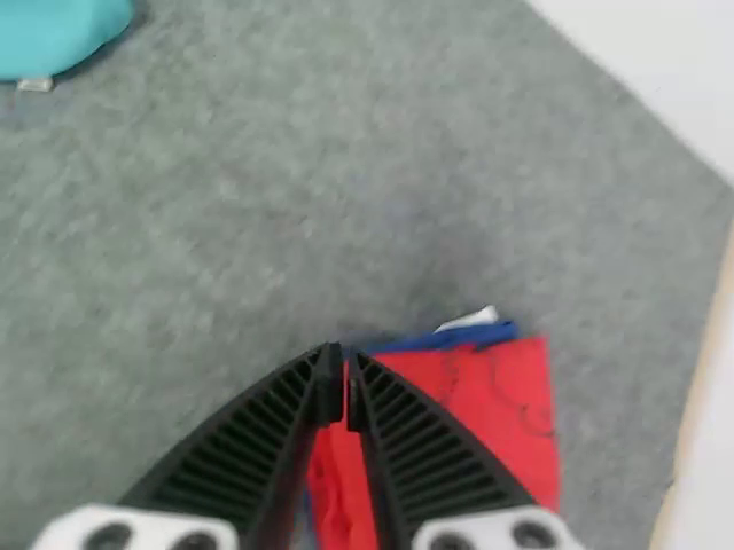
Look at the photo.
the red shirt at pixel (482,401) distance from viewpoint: 32.2 centimeters
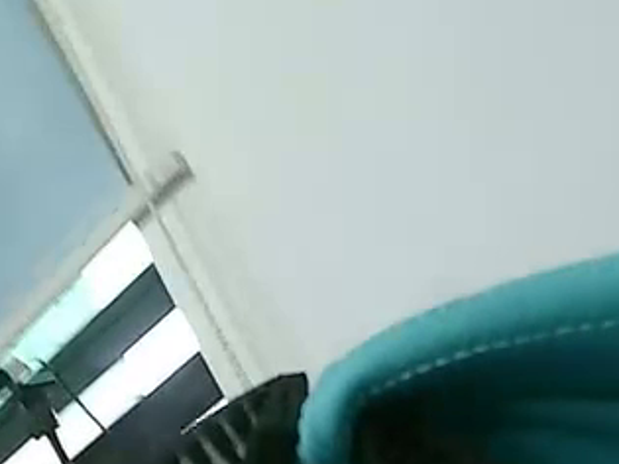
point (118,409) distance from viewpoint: 113.5 centimeters
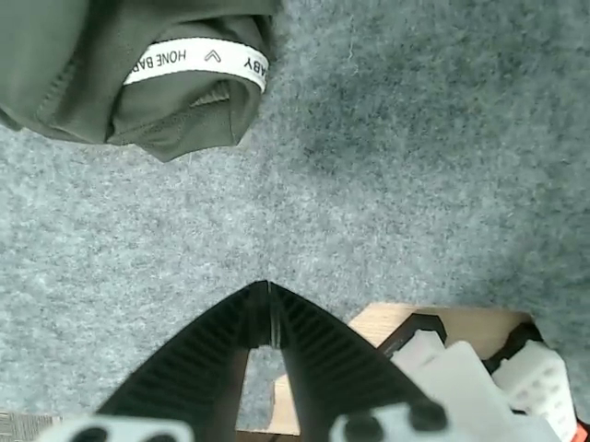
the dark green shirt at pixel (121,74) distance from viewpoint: 14.1 centimeters
